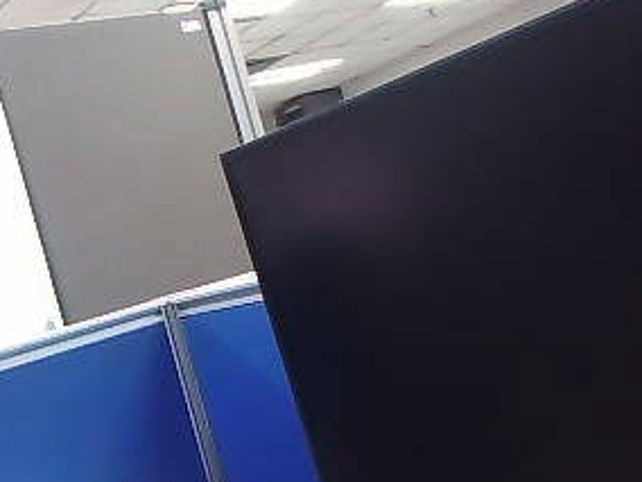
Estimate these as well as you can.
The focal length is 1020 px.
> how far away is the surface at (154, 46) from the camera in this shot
~1.604 meters.
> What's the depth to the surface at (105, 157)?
~1.528 meters.
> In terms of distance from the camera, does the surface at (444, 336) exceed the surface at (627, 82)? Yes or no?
Yes.
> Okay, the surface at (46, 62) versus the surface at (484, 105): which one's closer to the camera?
The surface at (484, 105).
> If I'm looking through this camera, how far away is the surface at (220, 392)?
~0.920 meters.
